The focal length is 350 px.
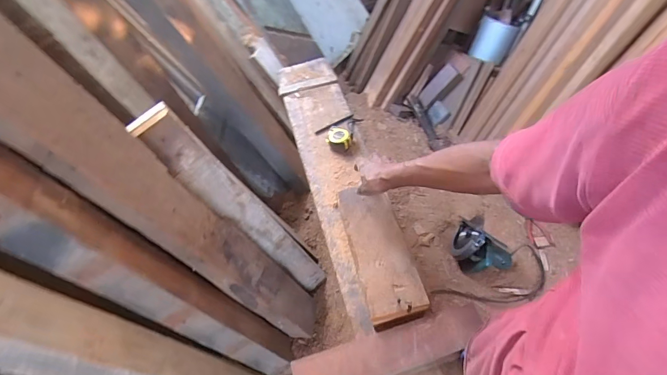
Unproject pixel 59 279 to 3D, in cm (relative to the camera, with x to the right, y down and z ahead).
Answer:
(-46.8, 15.8, 60.3)

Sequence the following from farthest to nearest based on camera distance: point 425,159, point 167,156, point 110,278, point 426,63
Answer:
point 426,63
point 167,156
point 110,278
point 425,159

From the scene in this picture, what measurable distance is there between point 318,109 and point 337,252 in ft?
1.58

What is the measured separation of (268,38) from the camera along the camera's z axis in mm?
1499

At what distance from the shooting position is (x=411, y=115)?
69.90 inches

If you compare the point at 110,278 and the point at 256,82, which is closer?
the point at 110,278

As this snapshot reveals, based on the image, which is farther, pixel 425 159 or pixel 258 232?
pixel 258 232

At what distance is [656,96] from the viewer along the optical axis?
0.626 ft

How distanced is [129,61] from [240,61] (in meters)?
0.53

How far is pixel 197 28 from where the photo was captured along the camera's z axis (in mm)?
1072

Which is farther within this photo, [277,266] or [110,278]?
[277,266]

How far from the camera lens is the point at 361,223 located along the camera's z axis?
0.77 metres

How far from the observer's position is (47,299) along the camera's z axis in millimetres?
583

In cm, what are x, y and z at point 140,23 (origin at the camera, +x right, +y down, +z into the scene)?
(-54.9, -46.7, 100.4)

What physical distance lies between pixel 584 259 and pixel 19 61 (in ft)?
2.37

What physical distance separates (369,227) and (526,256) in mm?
922

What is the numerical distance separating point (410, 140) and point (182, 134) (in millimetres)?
1161

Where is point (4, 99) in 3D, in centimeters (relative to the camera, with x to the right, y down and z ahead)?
(-45.5, -12.2, 48.9)

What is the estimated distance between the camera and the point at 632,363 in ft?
0.76

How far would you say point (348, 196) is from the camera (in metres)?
0.82

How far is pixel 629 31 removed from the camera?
1.16m

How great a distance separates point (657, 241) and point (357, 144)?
82.3 centimetres

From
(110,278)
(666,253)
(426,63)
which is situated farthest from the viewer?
(426,63)
